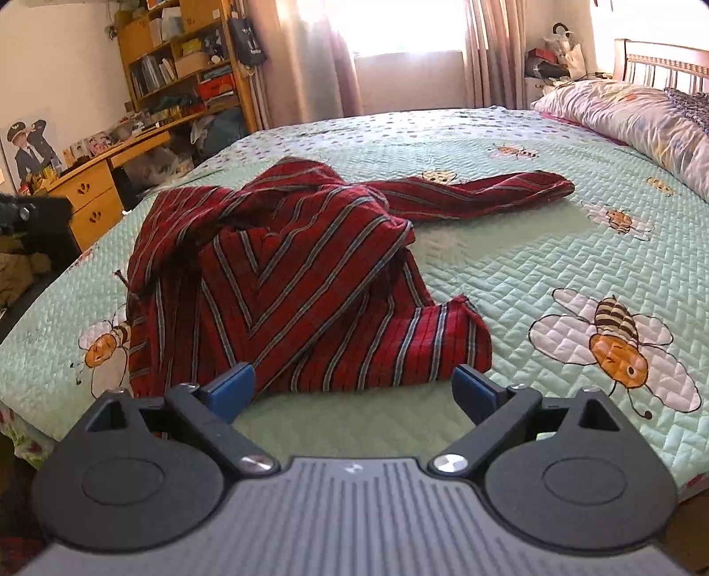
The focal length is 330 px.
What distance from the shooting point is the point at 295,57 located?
2.026 metres

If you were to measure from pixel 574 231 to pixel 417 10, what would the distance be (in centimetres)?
262.0

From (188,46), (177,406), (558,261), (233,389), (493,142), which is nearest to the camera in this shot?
(177,406)

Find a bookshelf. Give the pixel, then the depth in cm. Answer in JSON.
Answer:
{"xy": [177, 67], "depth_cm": 187.1}

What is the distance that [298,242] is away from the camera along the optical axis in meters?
0.291

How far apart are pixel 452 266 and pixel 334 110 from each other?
7.673 ft

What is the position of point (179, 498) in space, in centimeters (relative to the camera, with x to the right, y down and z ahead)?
(-3.0, 3.6, 4.3)

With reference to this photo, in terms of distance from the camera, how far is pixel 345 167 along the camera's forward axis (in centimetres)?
81.4

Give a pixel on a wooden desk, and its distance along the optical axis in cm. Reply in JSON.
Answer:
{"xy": [93, 186], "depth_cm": 125.5}

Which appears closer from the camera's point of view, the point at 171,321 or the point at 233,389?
the point at 233,389

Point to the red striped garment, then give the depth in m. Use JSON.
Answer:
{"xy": [283, 284], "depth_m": 0.299}

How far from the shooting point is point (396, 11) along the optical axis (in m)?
1.955

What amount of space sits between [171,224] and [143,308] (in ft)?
0.302

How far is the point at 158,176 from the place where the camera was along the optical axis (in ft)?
6.711

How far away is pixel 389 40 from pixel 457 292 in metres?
2.653

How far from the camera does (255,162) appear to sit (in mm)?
1062

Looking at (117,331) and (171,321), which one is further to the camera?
(117,331)

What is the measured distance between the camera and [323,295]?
28.1cm

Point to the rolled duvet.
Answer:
(629, 115)

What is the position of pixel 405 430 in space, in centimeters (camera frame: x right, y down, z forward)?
(4.0, 11.0, 23.8)

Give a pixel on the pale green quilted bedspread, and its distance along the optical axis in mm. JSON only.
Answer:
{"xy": [531, 248], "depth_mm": 401}

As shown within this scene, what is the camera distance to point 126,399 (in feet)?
0.226
